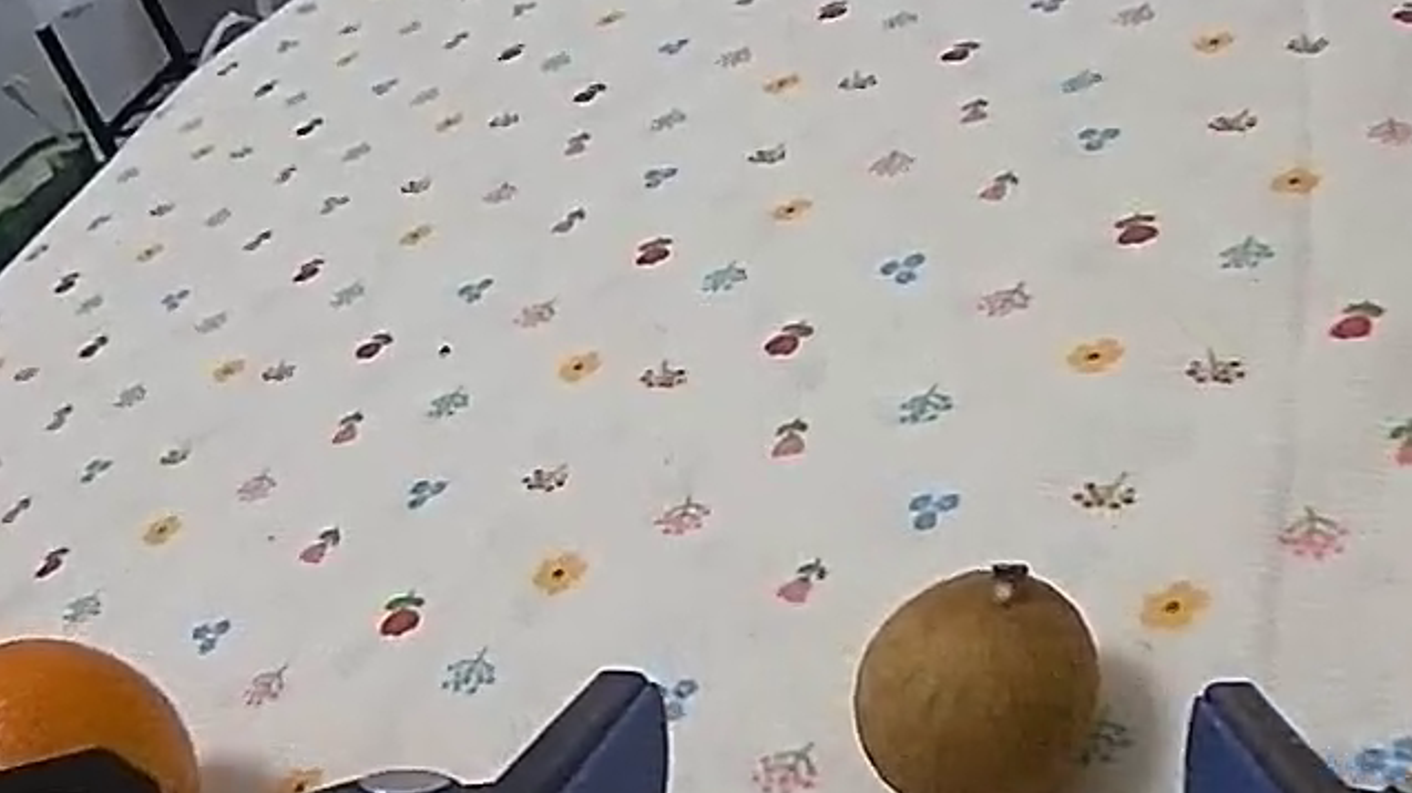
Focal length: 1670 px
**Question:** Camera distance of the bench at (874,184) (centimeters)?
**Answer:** 28.6 cm.

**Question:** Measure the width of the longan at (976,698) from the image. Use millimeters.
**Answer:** 27 mm.

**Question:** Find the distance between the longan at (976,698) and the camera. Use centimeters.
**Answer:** 16.2 cm.

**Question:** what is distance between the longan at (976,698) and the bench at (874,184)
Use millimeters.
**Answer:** 139 mm.

